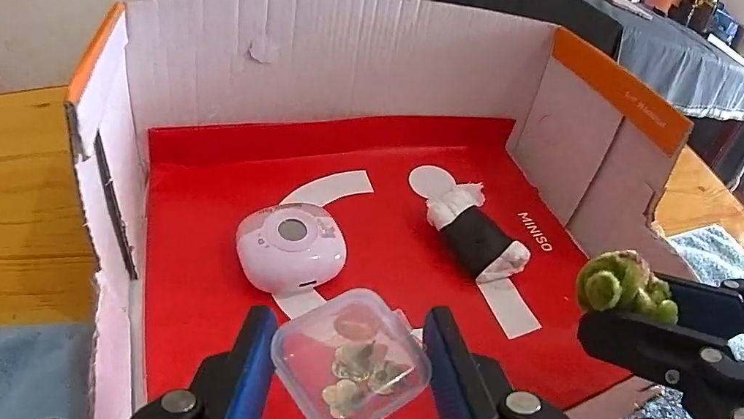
I need to know whether the pink-white gadget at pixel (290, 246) is narrow enough for fingers that open to 30 mm. Is it?
A. Yes
B. No
B
Direction check: does moving the cardboard box at pixel (595, 141) to the pink-white gadget mean going left or right in the image?
A. right
B. left
B
Relative to the photo, should the pink-white gadget be pushed down or up so it arrives at the cardboard box at pixel (595, 141)?
A. down
B. up
B
